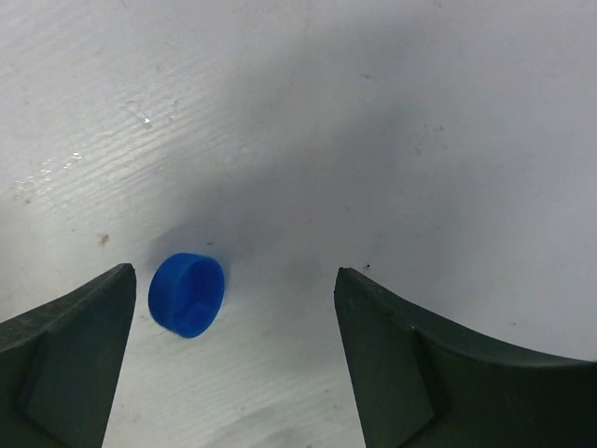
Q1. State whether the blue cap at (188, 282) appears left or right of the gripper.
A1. Left.

